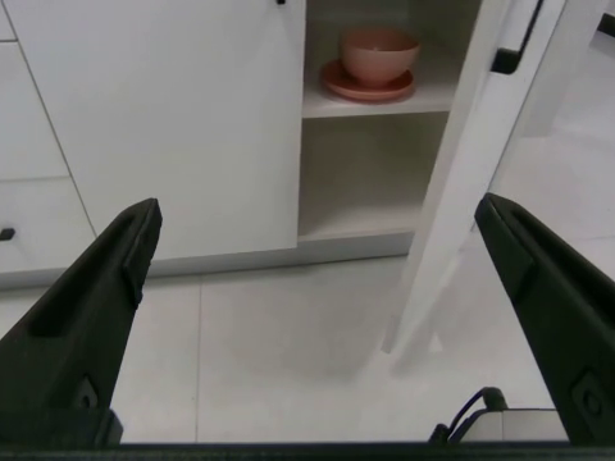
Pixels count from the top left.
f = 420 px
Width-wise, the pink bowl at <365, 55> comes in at 12 cm.
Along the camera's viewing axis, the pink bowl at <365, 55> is 69 cm out.
